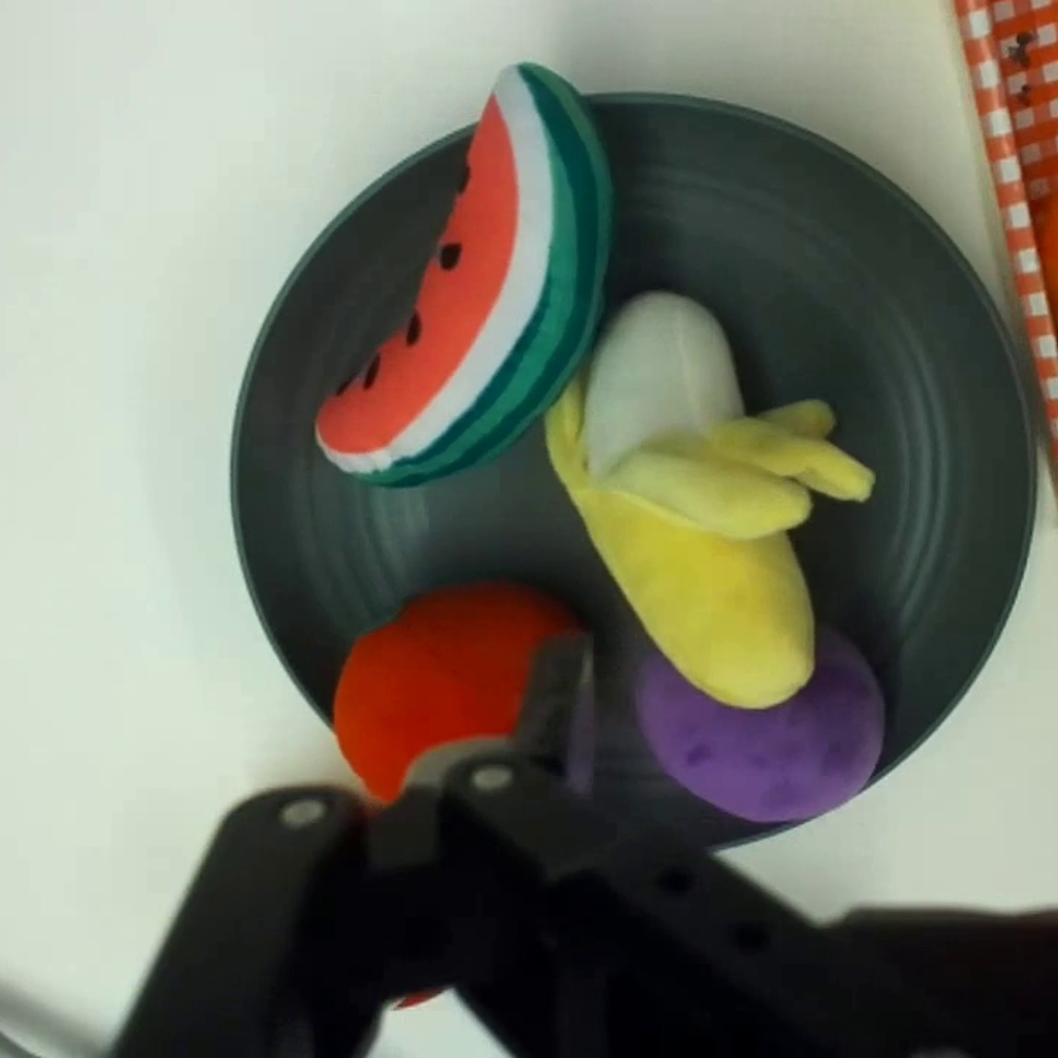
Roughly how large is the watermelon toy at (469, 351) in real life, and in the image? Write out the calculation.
Real size ≈ 11.9 cm
Edges: (397, 485), (592, 123)
Size in pixels = √((592 − 397)² + (485 − 123)²) = 411 px
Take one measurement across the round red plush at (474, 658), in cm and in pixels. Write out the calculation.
Real size ≈ 8.0 cm
Edges: (337, 736), (565, 608)
Size in pixels = √((565 − 337)² + (736 − 608)²) = 261 px
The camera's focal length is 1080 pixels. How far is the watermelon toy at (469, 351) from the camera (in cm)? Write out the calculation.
Distance = focal length × real size ÷ size in pixels = 1080 × 11.9 ÷ 411 = 31.3 cm
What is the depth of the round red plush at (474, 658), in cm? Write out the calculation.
Distance = focal length × real size ÷ size in pixels = 1080 × 8.0 ÷ 261 = 33.1 cm
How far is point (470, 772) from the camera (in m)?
0.12
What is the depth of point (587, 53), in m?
0.33
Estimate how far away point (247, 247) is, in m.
0.34
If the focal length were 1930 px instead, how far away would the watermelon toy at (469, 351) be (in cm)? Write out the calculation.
Distance = focal length × real size ÷ size in pixels = 1930 × 11.9 ÷ 411 = 55.9 cm
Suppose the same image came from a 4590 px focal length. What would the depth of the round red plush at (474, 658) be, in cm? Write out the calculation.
Distance = focal length × real size ÷ size in pixels = 4590 × 8.0 ÷ 261 = 140.7 cm
